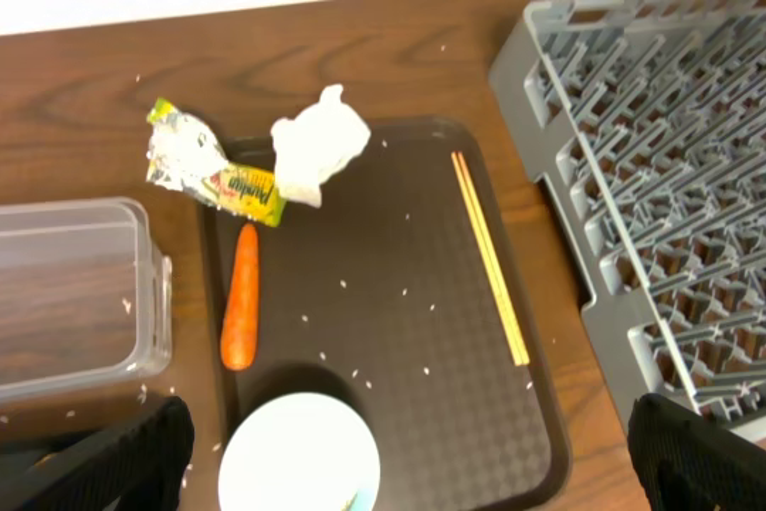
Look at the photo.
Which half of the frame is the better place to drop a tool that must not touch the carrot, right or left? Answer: right
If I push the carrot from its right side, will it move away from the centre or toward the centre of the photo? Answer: away from the centre
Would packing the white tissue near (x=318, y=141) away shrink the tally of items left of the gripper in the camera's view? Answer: yes
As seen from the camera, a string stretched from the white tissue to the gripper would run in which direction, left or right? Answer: right
